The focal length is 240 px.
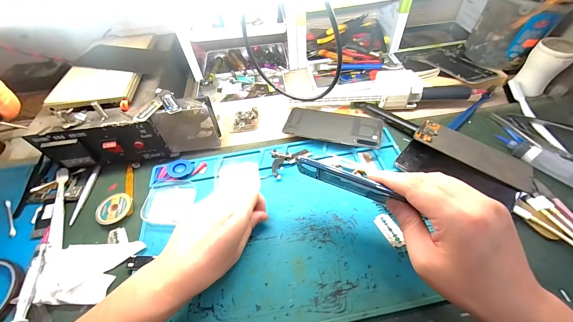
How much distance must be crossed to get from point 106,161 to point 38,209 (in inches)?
4.02

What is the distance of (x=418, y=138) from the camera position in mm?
357

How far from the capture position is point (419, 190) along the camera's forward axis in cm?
19.3

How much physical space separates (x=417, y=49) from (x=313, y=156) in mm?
374

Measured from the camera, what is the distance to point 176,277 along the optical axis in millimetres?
217

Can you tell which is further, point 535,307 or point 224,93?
point 224,93

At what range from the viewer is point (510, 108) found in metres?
0.409

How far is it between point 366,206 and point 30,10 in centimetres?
48.9

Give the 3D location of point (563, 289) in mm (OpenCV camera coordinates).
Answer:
(285, 133, 251)

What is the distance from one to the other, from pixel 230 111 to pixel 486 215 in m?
0.400

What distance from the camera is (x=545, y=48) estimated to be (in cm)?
38.6

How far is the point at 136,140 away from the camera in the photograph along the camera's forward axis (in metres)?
0.349

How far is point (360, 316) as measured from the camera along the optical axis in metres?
0.248

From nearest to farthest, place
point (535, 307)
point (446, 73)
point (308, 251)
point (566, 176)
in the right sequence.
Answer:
1. point (535, 307)
2. point (308, 251)
3. point (566, 176)
4. point (446, 73)

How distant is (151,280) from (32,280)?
18.3 cm

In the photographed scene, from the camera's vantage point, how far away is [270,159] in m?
0.373

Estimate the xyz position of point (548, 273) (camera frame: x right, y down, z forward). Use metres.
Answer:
(0.283, 0.122, 0.264)

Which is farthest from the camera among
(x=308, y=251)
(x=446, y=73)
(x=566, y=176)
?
(x=446, y=73)

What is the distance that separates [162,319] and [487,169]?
40.9 centimetres

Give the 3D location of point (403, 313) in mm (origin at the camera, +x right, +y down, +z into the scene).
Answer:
(120, 156, 250)

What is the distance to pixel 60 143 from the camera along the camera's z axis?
13.17 inches

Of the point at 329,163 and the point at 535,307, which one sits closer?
the point at 535,307

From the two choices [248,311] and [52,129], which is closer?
[248,311]
